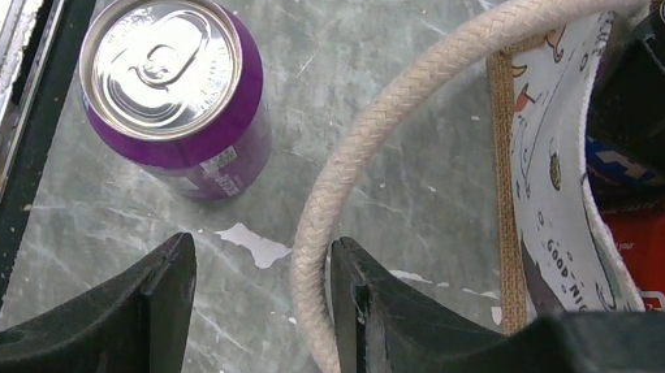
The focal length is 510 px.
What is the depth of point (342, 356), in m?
0.13
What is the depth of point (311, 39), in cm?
28.9
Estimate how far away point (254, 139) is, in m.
0.20
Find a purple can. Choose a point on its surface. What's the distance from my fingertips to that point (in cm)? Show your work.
Where the fingertips would meet: at (271, 241), depth ≈ 14.9 cm
Purple can: at (169, 64), depth ≈ 16.7 cm
Ahead = object depth - fingertip depth = 16.7 - 14.9 = 1.8 cm
Right of the fingertips ≈ -3.4 cm
Down from the fingertips ≈ -5.6 cm
Total distance = √(ahead² + right² + down²) = √(1.8² + (-3.4)² + (-5.6)²) = 6.8 cm
